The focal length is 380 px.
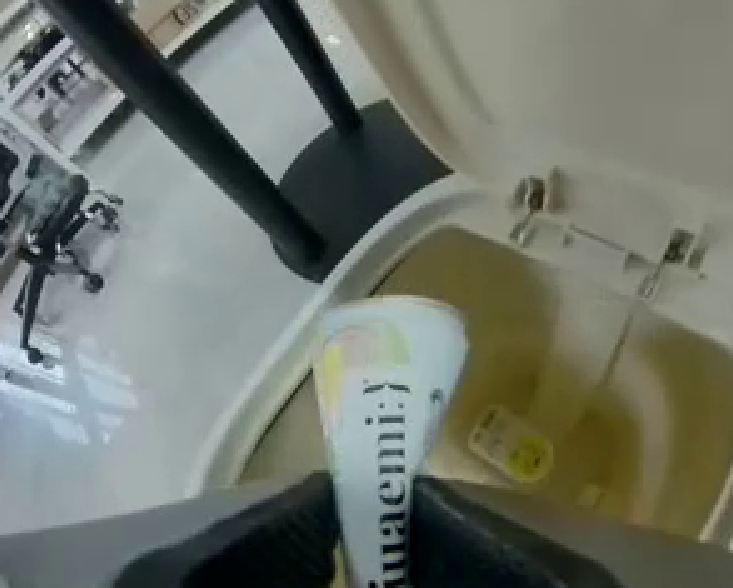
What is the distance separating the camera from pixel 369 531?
0.318ft

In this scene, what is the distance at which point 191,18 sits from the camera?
195.7cm

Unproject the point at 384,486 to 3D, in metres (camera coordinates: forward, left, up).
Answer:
(0.098, -0.005, -0.054)

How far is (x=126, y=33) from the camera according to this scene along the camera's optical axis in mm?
345

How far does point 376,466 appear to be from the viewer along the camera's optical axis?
0.099m

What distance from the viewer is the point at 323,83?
31.00 inches

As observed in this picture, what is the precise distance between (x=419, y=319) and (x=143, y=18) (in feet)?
8.920

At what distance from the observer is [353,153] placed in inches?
33.30

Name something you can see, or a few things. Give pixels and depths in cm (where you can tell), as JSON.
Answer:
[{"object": "flattened white can", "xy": [369, 394], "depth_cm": 10.5}, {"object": "yellow sticker", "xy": [514, 446]}]

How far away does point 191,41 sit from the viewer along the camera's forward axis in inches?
79.67

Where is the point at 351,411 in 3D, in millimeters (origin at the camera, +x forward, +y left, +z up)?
(104, 4, -33)

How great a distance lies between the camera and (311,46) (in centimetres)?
71.2
